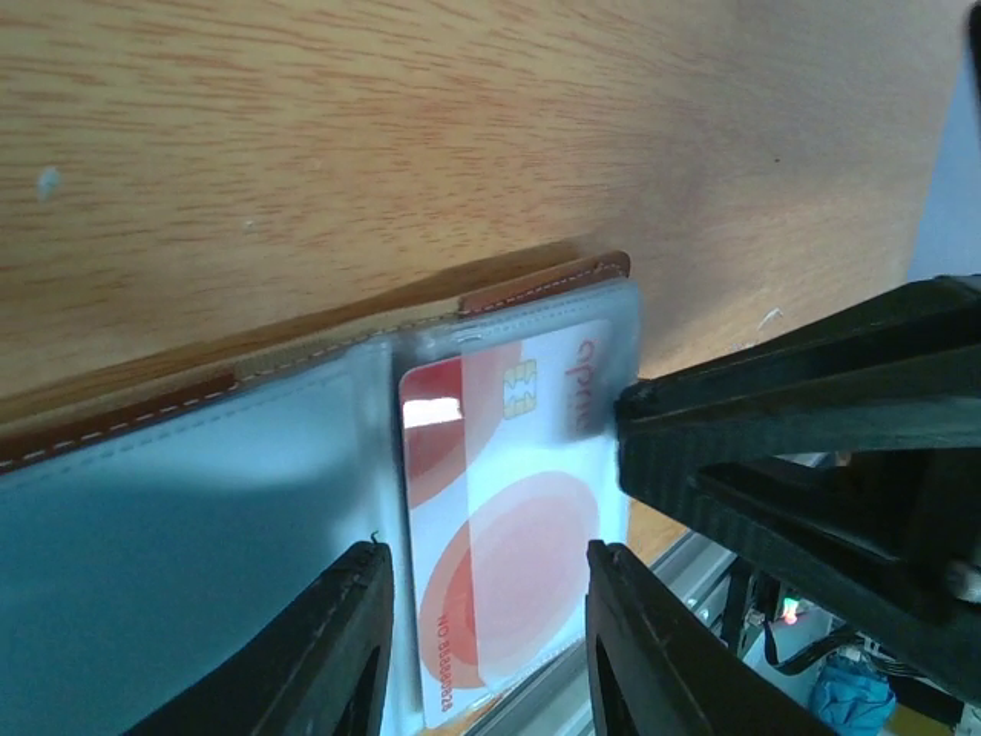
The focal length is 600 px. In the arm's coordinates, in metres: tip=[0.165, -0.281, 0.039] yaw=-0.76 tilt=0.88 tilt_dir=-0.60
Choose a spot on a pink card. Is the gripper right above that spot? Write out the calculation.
Pink card: at (509, 437)
Where the gripper would land: (395, 522)
Offset right in the image ~ 0.027 m
Offset up in the image ~ 0.009 m
Image right, in the arm's axes = (cos(yaw), sin(yaw)) = (cos(-0.76), sin(-0.76)) = (0.725, -0.689)
Image up, in the arm's axes = (-sin(yaw), cos(yaw)) = (0.689, 0.725)
Move = offset right * image right + offset up * image up = 0.027 * (0.725, -0.689) + 0.009 * (0.689, 0.725) = (0.026, -0.012) m
Target = tip + move = (0.165, -0.281) + (0.026, -0.012) = (0.191, -0.293) m
Distance to move = sqrt(0.026**2 + (-0.012)**2) = 0.029 m
Lined up (within 0.02 m)? 0.029 >= 0.02, so no
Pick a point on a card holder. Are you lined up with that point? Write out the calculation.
Card holder: at (161, 535)
Where the gripper would land: (395, 522)
Offset right in the image ~ -0.037 m
Offset up in the image ~ 0.014 m (measured parallel to the ground, though from here the point appears below the landing spot)
Image right, in the arm's axes = (cos(yaw), sin(yaw)) = (cos(-0.76), sin(-0.76)) = (0.725, -0.689)
Image up, in the arm's axes = (-sin(yaw), cos(yaw)) = (0.689, 0.725)
Move = offset right * image right + offset up * image up = -0.037 * (0.725, -0.689) + 0.014 * (0.689, 0.725) = (-0.017, 0.036) m
Target = tip + move = (0.165, -0.281) + (-0.017, 0.036) = (0.148, -0.245) m
Distance to move = sqrt((-0.017)**2 + 0.036**2) = 0.040 m
Lined up (within 0.02 m)? 0.040 >= 0.02, so no
